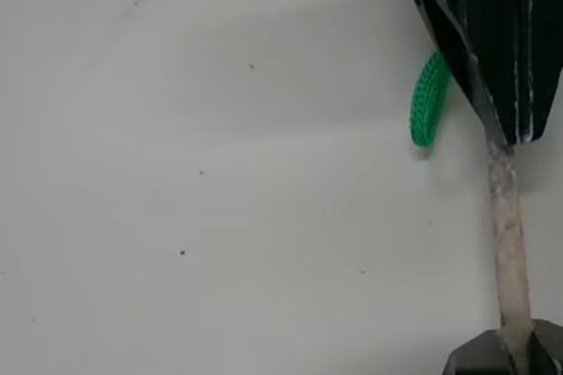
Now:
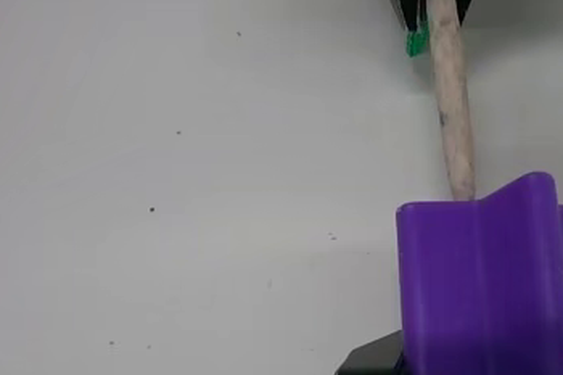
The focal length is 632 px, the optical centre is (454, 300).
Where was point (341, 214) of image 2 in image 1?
[369, 248]
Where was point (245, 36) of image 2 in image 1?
[259, 69]
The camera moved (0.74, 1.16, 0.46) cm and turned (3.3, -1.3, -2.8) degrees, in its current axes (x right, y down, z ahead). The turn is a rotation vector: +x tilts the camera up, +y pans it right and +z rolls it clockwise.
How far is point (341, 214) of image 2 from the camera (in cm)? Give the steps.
In image 1: (369, 248)
Lens distortion: small
Without the rotation = (369, 248) rotated by (-3.3, 1.3, 2.8) degrees = (386, 281)
Disparity in y = 281 - 214 = 67 px
Pixels from centre = 281 - 300 = -19 px
Depth = (focal length * move down - pixels from centre * move ahead) / disparity = (632 * 1.16 - (-19) * 0.46) / 67 = (733.12 - (-8.74)) / 67 = 741.86 / 67 = 11.1 cm
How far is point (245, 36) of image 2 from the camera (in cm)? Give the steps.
In image 1: (259, 69)
Lens distortion: small
Without the rotation = (259, 69) rotated by (-3.3, 1.3, 2.8) degrees = (289, 102)
Disparity in y = 102 - 36 = 66 px
Pixels from centre = 102 - 300 = -198 px
Depth = (focal length * move down - pixels from centre * move ahead) / disparity = (632 * 1.16 - (-198) * 0.46) / 66 = (733.12 - (-91.08)) / 66 = 824.2 / 66 = 12.5 cm
